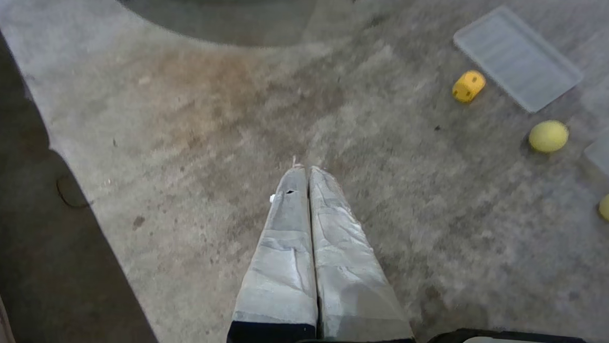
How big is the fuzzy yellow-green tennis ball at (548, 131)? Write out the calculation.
Real size ≈ 6.8 cm
Edge pixels: (548, 120), (548, 152)
Size in pixels = 152 - 120 = 32 px
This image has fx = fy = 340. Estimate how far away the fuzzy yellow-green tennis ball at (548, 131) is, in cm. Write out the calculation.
Depth = focal length * real size / size in pixels = 340 * 6.8 / 32 = 72.2 cm
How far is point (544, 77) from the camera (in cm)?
82.0
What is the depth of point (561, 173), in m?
0.740
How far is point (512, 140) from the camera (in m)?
0.766
